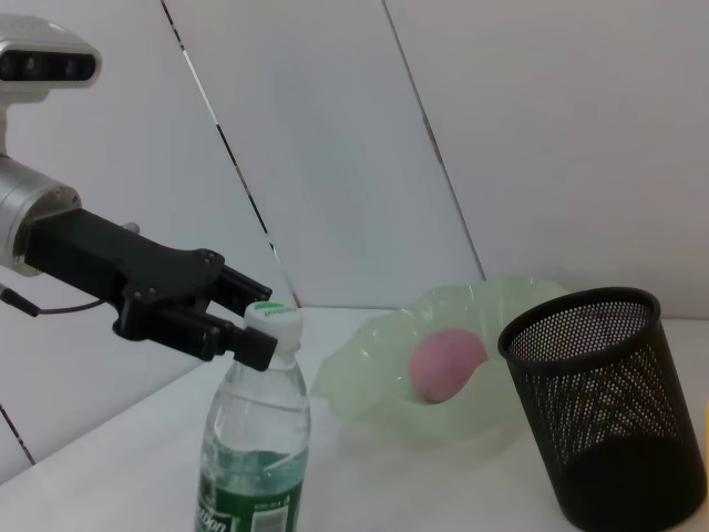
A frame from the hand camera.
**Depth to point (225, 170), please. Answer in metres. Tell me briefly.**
I'd say 0.941 m.

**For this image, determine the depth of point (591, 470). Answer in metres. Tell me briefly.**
Roughly 0.337 m from the viewpoint.

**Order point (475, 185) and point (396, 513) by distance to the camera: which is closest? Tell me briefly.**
Point (396, 513) sits closer.

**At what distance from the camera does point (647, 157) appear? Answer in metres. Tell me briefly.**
0.486 m, roughly.

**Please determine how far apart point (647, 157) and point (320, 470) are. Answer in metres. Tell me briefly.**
roughly 0.337 m

